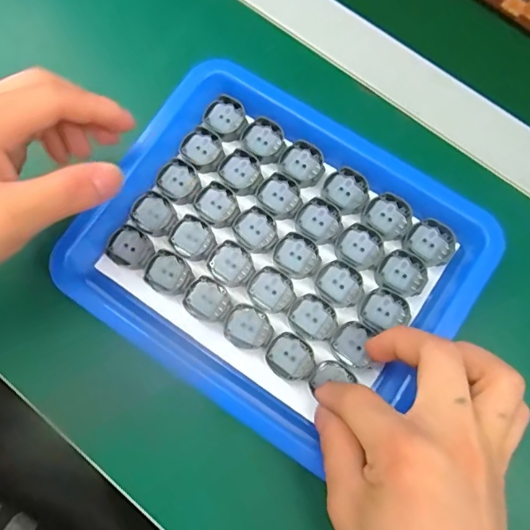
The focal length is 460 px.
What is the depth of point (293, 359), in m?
0.265
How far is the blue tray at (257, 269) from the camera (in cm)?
27.4
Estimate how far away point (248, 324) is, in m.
0.270
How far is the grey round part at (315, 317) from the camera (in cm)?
27.2
